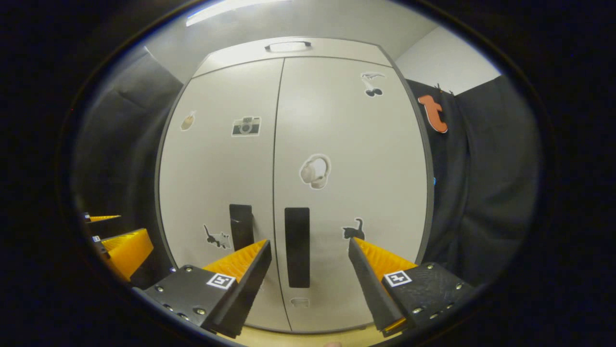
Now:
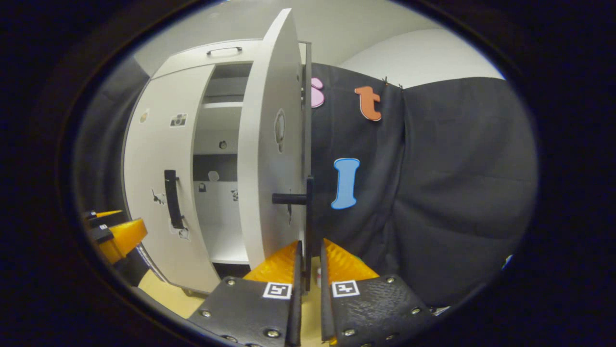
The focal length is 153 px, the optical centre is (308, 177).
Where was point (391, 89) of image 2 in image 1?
[446, 97]
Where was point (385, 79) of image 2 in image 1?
[437, 86]
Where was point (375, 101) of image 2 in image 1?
[438, 111]
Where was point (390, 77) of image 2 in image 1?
[440, 83]
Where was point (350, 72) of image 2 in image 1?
[407, 79]
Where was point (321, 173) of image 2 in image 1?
hidden
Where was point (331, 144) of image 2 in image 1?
hidden
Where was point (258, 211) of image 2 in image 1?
moved
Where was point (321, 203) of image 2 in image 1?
hidden
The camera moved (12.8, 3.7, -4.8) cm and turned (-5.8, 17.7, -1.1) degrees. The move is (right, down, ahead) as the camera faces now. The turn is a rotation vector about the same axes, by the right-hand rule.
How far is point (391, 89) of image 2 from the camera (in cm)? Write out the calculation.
Match in image 1: (446, 97)
Lens distortion: too large to triangulate
Depth by eye ~ 69.6 cm
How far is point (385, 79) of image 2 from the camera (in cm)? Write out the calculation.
Match in image 1: (437, 86)
Lens distortion: too large to triangulate
Depth by eye ~ 71.3 cm
